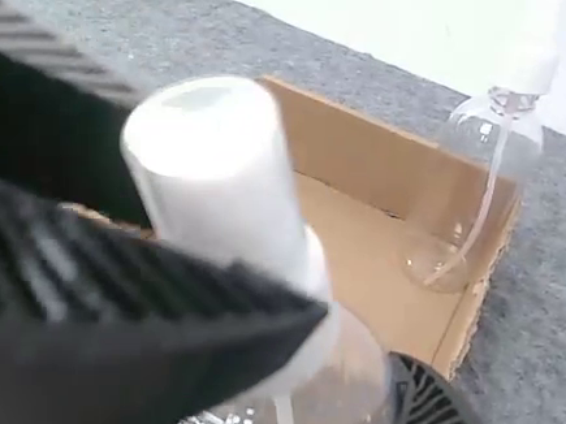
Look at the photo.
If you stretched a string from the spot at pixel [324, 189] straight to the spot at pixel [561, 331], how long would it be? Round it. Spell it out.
Six inches.
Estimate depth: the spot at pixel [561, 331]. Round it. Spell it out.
Twelve inches.
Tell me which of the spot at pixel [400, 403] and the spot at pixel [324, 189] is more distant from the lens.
The spot at pixel [324, 189].
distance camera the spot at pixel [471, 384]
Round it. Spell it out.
Ten inches.
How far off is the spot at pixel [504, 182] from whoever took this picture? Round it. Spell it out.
Eleven inches.
